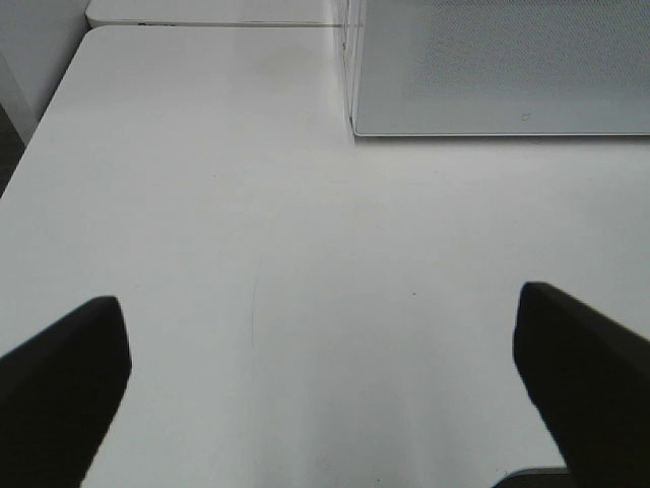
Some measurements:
Which has the larger depth value, the spot at pixel (420, 128) or the spot at pixel (607, 455)? Tell me briefly. Answer: The spot at pixel (420, 128) is the more distant one.
What is the depth value of the spot at pixel (273, 318)? Tell me briefly. Answer: It's 0.406 meters away.
If you measured from the camera, how much farther would the spot at pixel (478, 258) be than the spot at pixel (107, 317)? Tell me briefly. Answer: Around 0.340 meters, I think.
